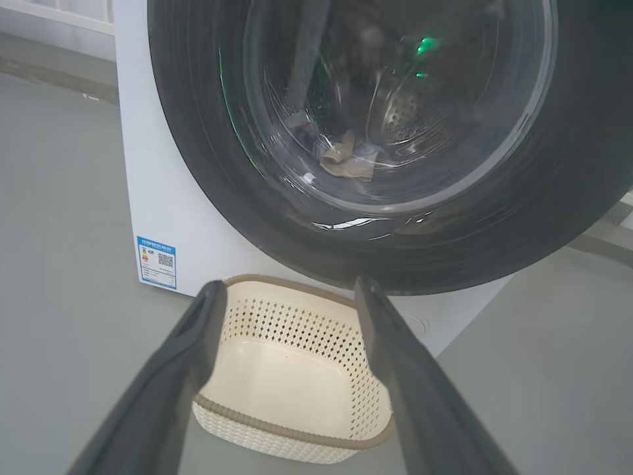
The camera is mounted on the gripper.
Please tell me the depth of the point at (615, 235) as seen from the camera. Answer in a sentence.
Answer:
The camera is separated from the point at (615, 235) by 125.8 cm.
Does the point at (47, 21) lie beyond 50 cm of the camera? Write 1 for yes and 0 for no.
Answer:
1
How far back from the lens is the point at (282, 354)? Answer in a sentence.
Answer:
The camera sees the point at (282, 354) at a depth of 58.3 cm.
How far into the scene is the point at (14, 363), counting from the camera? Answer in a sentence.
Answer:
Looking through the camera, the point at (14, 363) is about 43.4 cm away.
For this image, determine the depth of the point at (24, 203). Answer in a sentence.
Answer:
Relative to the camera, the point at (24, 203) sits at a depth of 66.1 cm.
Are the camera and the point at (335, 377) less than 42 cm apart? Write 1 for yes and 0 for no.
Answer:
0
